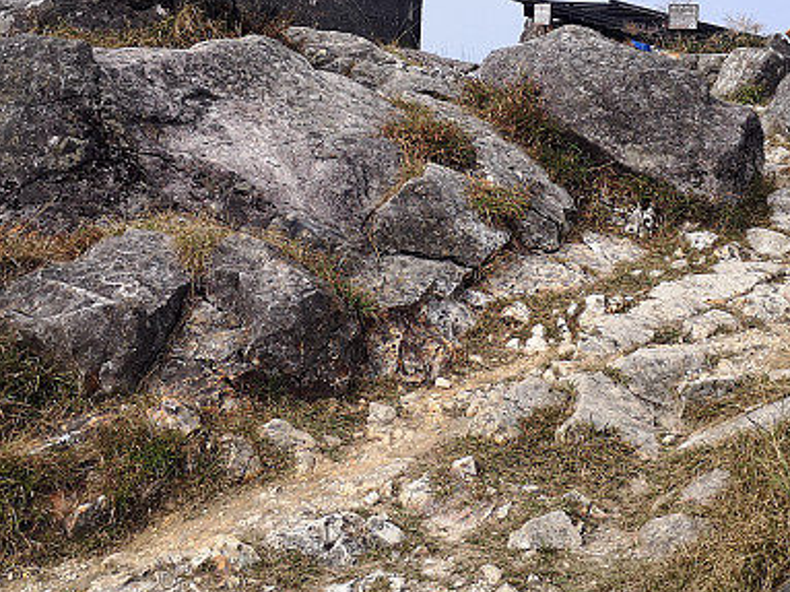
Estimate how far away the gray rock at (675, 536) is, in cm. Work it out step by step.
Edge pixels: (636, 551), (705, 523)
Actual size ≈ 36.7 cm
Apparent size = sqrt((705 - 636)^2 + (551 - 523)^2) = 74 px
Focal length ≈ 1050 px
Depth = focal length * actual size / apparent size = 1050 * 36.7 / 74 = 520.7 cm
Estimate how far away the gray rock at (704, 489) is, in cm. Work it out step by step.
Edge pixels: (682, 502), (728, 471)
Actual size ≈ 29.3 cm
Apparent size = sqrt((728 - 682)^2 + (502 - 471)^2) = 55 px
Depth = focal length * actual size / apparent size = 1050 * 29.3 / 55 = 559.4 cm
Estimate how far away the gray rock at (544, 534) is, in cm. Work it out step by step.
Edge pixels: (507, 541), (581, 533)
Actual size ≈ 38.7 cm
Apparent size = sqrt((581 - 507)^2 + (541 - 533)^2) = 74 px
Depth = focal length * actual size / apparent size = 1050 * 38.7 / 74 = 549.1 cm
